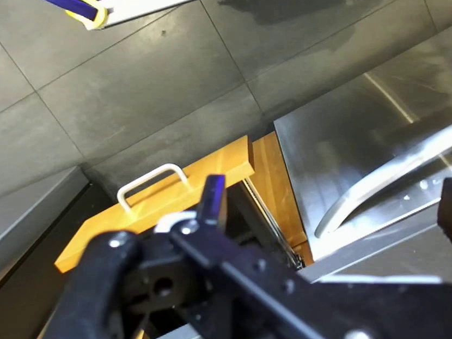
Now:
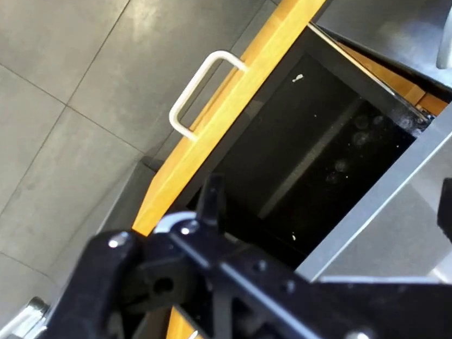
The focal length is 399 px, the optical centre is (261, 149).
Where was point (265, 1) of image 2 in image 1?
[240, 86]
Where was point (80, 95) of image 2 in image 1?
[52, 89]
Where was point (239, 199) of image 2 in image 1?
hidden
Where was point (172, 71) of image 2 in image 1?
[142, 103]
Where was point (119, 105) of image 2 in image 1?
[83, 111]
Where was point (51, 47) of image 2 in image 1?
[45, 39]
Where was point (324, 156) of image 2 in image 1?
hidden
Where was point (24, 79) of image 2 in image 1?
[8, 54]
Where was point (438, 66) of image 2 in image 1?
[312, 233]
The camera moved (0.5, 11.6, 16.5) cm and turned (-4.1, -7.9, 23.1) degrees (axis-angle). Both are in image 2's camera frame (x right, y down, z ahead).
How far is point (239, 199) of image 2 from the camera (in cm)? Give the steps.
Same point in image 1: hidden, so can't triangulate
Estimated depth ≈ 48.1 cm
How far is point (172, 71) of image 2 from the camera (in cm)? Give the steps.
Same point in image 1: (142, 103)
Lens distortion: small
Corrected for the turn = (142, 103) rotated by (4.1, 7.9, -23.1) degrees = (184, 115)
Parallax in y = 115 − 71 = 44 px
Pixels from centre = 115 − 149 = -34 px
Depth = (focal length × move down − pixels from centre × move ahead) ÷ parallax = (399 × 11.6 − (-34) × 16.5) ÷ 44 = (4628.4 − (-561)) ÷ 44 = 5189.4 ÷ 44 = 117.9 cm
